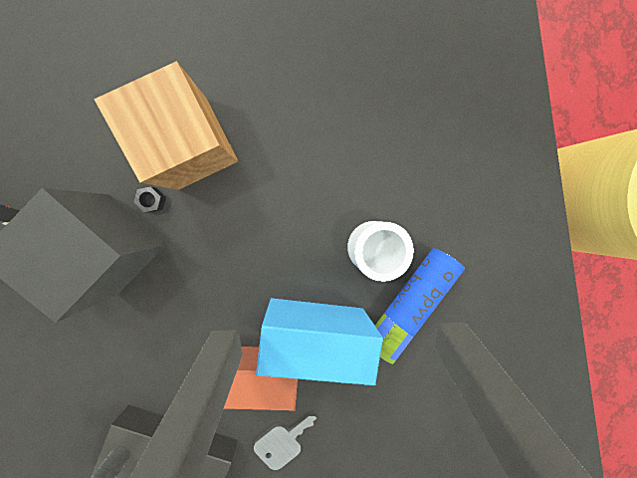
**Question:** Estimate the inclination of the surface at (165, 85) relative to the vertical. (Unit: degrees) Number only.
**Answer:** 90

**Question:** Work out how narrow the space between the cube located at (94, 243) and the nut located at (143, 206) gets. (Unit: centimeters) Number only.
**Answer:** 0.8

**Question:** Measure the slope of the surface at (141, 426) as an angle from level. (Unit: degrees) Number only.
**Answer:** 90

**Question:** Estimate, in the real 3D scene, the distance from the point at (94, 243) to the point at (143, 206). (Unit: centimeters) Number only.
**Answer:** 3.9

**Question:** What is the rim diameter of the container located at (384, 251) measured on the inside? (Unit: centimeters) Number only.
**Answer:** 2.4

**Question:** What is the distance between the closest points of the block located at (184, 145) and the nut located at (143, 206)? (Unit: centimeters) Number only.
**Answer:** 0.8

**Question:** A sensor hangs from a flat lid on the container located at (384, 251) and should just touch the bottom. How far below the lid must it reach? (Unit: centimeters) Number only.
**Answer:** 1.7

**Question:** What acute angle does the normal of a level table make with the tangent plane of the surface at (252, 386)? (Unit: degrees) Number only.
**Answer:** 90

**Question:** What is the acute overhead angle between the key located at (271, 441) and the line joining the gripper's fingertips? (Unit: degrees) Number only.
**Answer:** 36

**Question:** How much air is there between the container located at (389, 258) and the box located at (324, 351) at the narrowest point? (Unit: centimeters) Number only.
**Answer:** 2.3

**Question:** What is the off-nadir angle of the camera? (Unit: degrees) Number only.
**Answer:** 7

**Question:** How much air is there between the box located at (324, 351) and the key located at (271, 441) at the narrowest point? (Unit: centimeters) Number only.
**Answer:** 4.9

